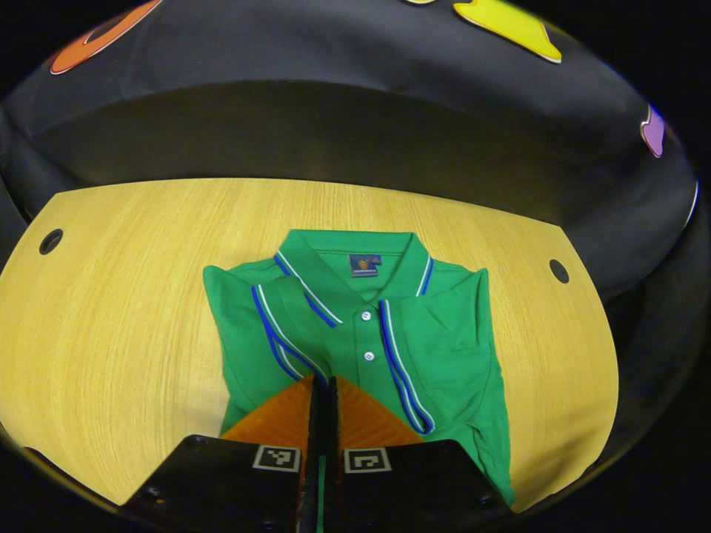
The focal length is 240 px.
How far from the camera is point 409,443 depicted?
0.235ft

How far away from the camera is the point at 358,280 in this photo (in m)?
0.24

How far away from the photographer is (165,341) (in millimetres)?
166

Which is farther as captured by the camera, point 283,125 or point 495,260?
point 495,260

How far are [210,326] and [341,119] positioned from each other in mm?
285

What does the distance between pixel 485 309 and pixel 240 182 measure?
1.243 feet

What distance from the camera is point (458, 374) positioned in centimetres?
20.1

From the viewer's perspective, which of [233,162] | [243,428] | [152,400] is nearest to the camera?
[243,428]

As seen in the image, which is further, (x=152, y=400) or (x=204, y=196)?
(x=204, y=196)

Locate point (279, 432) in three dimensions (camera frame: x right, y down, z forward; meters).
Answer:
(-0.031, 0.084, 0.077)

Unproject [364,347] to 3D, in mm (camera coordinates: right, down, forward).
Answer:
(9, 82, 201)

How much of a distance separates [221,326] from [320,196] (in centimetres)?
22.5

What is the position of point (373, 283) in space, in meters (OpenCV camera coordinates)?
(0.019, 0.020, 0.245)

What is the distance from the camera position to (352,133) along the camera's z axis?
0.24 metres

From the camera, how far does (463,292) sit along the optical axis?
10.12 inches

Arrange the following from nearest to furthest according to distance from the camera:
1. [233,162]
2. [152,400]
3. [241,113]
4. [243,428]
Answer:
[243,428] < [152,400] < [241,113] < [233,162]

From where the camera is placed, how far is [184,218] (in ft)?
0.82

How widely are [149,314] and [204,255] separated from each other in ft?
0.34

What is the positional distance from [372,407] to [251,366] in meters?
0.12

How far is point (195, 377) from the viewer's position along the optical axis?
15.7cm

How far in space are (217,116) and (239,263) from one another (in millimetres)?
202

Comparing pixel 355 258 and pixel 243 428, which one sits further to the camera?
pixel 355 258

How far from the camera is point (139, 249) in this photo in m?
0.21
